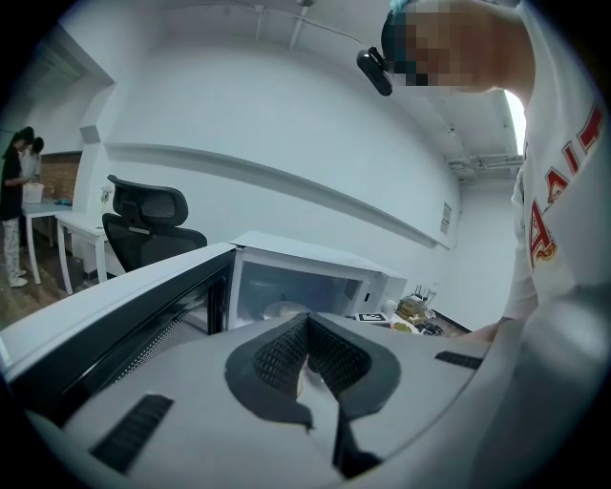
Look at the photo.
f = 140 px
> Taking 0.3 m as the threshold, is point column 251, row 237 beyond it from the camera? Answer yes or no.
yes
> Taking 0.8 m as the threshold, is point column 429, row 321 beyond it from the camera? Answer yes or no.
yes
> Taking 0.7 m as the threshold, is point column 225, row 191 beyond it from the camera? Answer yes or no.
yes
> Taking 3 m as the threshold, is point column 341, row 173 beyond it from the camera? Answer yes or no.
no
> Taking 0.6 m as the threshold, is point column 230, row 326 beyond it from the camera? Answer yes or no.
no
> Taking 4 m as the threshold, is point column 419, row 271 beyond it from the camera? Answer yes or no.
no
